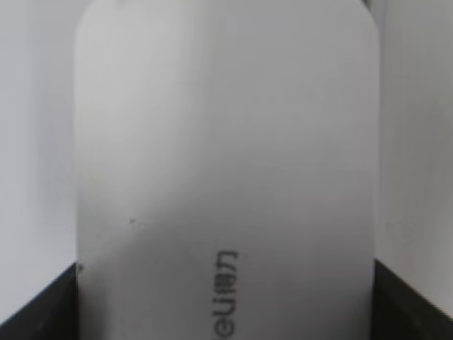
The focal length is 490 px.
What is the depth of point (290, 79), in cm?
9.3
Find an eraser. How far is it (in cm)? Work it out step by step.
Position in the image: (225, 165)
Edge pixels: (78, 210), (373, 210)
Size in the image = 373 − 78 = 295 px
Real size ≈ 5.8 cm
Distance from the camera = focal length × real size / size in the image = 490 × 5.8 / 295 = 9.6 cm
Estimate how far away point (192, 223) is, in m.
0.10
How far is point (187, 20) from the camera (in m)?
0.09
